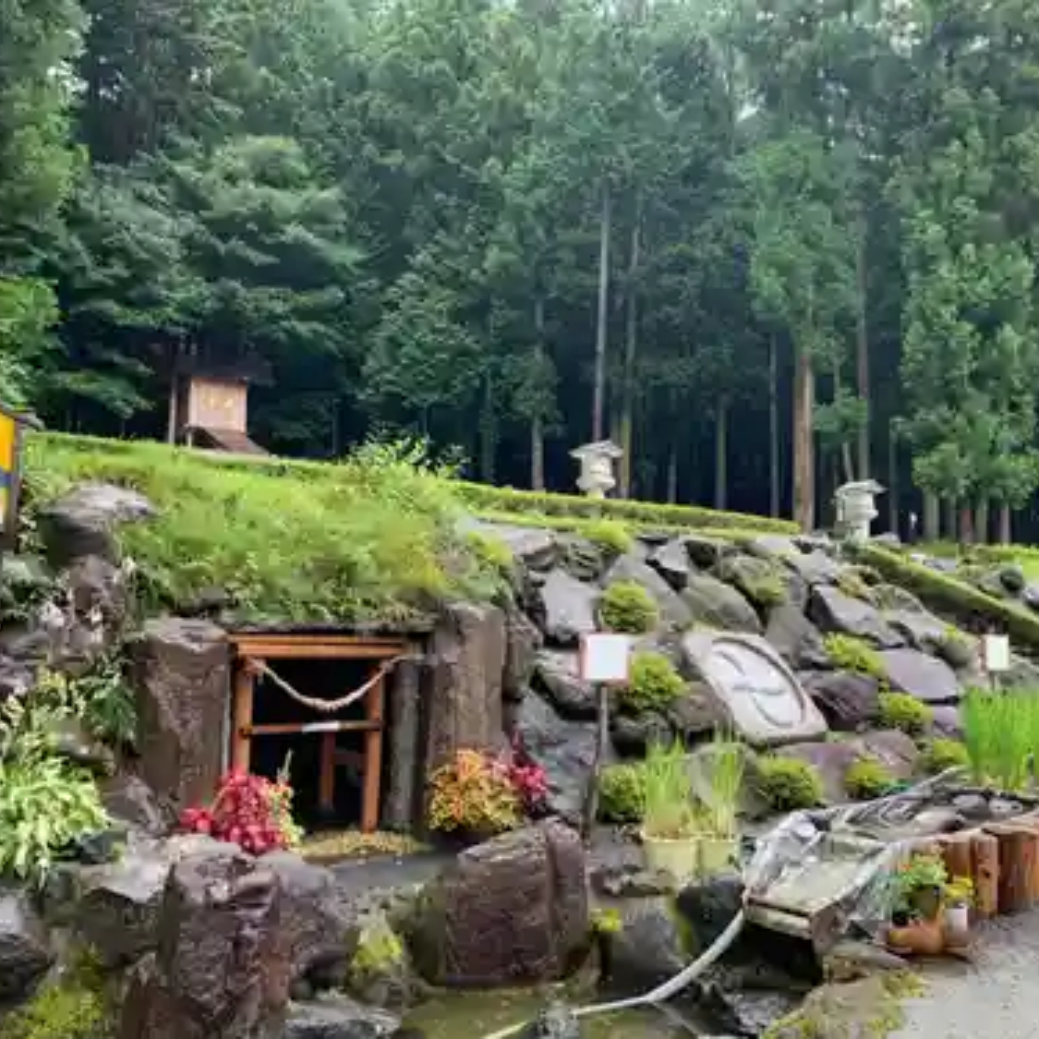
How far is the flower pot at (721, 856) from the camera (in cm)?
653.9
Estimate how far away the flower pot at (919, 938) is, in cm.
539.5
